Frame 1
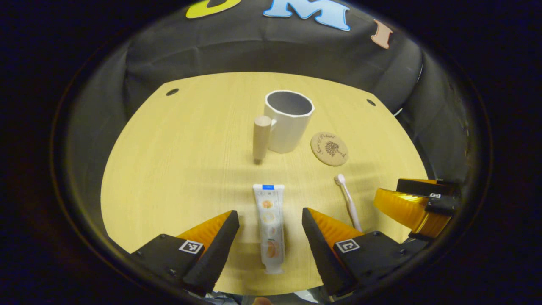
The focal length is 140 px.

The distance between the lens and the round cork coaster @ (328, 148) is 250 millimetres.
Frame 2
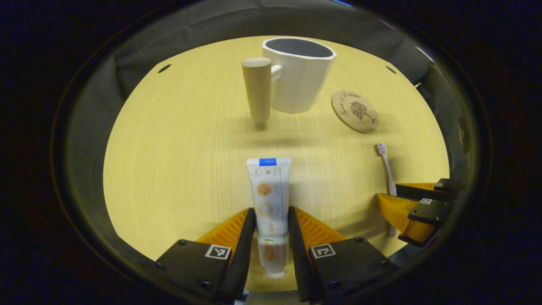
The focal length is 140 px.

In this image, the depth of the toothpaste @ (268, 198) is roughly 117 millimetres.
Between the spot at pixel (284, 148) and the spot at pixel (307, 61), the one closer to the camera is the spot at pixel (307, 61).
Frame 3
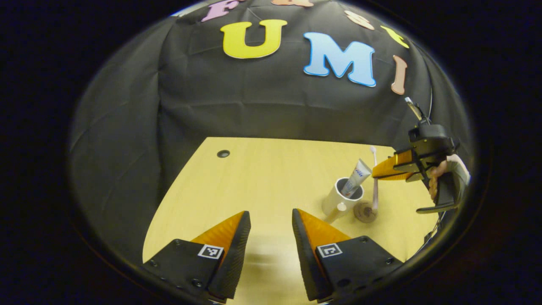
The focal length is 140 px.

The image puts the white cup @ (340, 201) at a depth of 275 millimetres.
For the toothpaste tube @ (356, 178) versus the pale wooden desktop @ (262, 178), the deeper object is the pale wooden desktop.
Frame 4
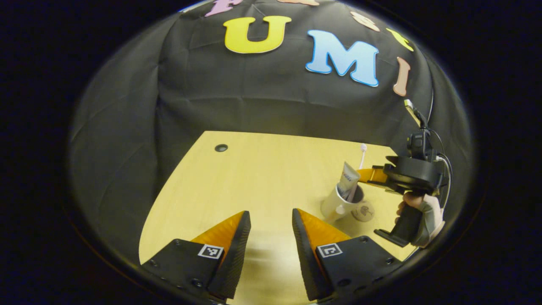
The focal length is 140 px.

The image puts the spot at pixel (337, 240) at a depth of 74 millimetres.
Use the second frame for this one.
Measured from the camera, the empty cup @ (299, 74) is 108 millimetres away.
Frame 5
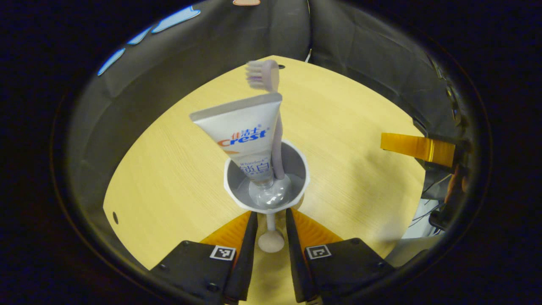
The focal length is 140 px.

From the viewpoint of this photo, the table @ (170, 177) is 261 millimetres away.
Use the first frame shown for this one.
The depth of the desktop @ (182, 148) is 219 millimetres.
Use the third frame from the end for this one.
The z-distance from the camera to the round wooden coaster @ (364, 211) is 301 millimetres.
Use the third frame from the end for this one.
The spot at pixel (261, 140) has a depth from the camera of 685 millimetres.
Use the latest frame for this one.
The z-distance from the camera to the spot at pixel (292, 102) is 342 millimetres.
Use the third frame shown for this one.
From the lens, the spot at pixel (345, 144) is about 690 millimetres away.
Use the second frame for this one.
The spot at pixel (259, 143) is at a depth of 166 millimetres.
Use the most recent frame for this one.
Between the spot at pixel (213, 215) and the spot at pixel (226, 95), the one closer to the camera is the spot at pixel (213, 215).
